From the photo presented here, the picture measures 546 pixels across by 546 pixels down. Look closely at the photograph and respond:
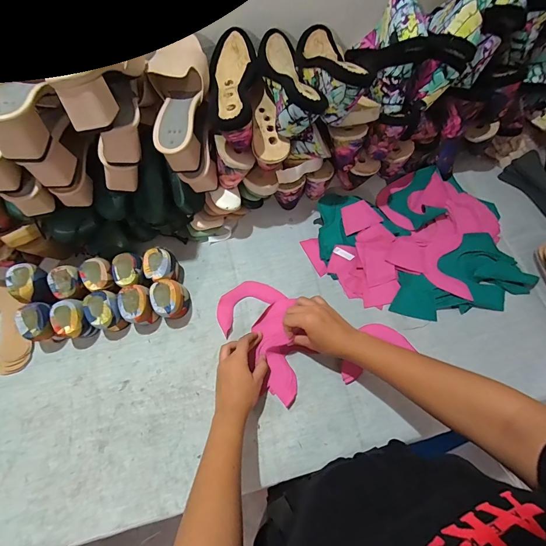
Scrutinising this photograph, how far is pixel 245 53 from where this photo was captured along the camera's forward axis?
550mm

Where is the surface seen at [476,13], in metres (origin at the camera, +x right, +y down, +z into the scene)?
(0.283, -0.359, 0.456)

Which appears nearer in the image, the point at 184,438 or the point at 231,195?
the point at 184,438

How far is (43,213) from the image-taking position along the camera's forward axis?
503 mm

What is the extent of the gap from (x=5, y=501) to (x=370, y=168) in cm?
77.4

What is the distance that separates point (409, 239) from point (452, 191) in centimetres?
15.0

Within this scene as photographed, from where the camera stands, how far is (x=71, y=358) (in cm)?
56.1

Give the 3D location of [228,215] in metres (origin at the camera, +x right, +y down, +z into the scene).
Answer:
(-0.088, -0.113, 0.649)

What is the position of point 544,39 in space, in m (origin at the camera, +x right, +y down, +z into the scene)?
(0.446, -0.383, 0.540)

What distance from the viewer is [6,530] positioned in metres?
0.452

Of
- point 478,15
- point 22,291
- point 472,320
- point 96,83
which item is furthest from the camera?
point 472,320

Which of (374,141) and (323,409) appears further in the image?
(374,141)

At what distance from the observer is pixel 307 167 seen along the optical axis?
561 mm

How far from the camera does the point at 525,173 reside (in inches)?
25.69

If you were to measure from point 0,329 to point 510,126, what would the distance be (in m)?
1.010

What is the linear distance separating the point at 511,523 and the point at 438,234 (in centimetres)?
53.0

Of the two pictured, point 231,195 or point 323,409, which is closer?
point 323,409

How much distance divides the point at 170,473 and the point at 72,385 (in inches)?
8.60

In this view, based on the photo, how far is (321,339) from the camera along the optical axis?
1.550 feet

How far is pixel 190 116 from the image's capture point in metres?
0.473

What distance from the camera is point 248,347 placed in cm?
51.1

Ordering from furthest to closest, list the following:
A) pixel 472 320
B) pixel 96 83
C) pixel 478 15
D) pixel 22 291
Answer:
pixel 472 320, pixel 22 291, pixel 478 15, pixel 96 83

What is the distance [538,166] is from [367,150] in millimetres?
342
